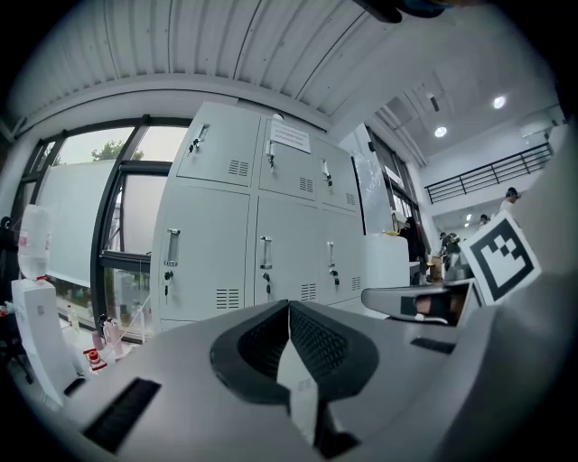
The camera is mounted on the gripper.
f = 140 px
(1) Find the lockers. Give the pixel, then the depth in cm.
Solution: (262, 225), 46.7 cm
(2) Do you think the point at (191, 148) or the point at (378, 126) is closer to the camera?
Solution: the point at (191, 148)
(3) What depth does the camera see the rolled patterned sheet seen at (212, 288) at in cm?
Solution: not in this picture
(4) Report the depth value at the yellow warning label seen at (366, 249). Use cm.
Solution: not visible
